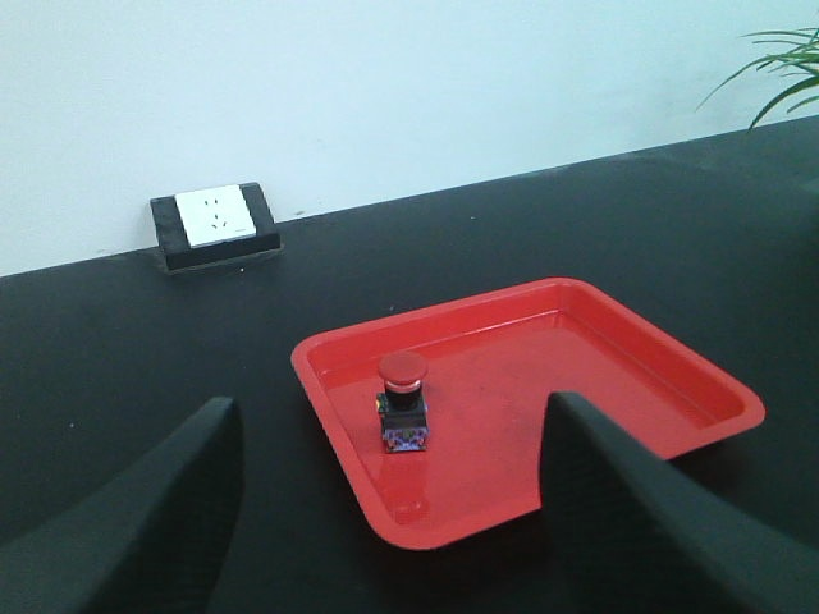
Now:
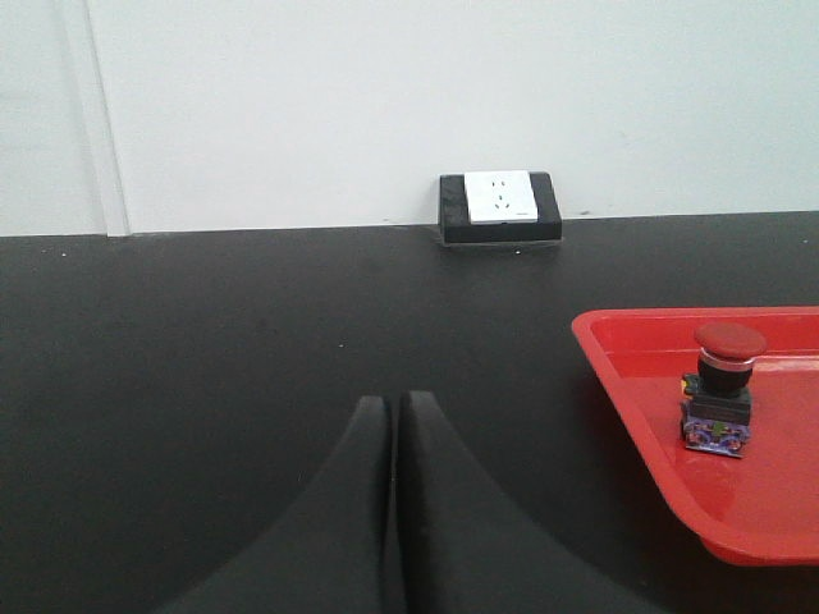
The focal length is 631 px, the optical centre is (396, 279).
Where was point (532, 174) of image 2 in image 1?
[243, 187]
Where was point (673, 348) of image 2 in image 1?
[376, 354]
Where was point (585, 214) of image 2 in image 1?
[299, 214]
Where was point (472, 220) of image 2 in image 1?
[192, 244]
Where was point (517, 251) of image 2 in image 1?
[241, 268]
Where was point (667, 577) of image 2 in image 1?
[376, 577]
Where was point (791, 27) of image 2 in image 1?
[440, 34]
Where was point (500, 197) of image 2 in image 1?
[216, 216]
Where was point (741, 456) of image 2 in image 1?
[426, 448]
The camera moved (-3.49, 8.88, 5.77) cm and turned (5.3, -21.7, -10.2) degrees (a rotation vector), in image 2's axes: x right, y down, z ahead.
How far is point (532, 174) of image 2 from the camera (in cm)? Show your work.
Match in image 1: (243, 187)
Lens distortion: small
With the camera's turn undone = (243, 187) rotated by (-5.3, 21.7, 10.2) degrees = (498, 243)
Shift in y = 243 - 174 = 69 px
Pixels from centre = 243 - 279 = -36 px
Depth = (focal length × move down - pixels from centre × move ahead) / shift = (631 × 8.88 - (-36) × 5.77) / 69 = (5603.28 - (-207.72)) / 69 = 5811 / 69 = 84.2 cm
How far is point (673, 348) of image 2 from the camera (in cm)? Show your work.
Match in image 1: (376, 354)
Lens distortion: small
With the camera's turn undone = (376, 354) rotated by (-5.3, 21.7, 10.2) degrees = (605, 438)
Shift in y = 438 - 348 = 90 px
Pixels from centre = 438 - 279 = 159 px
Depth = (focal length × move down - pixels from centre × move ahead) / shift = (631 × 8.88 - 159 × 5.77) / 90 = (5603.28 - 917.43) / 90 = 4685.85 / 90 = 52.1 cm
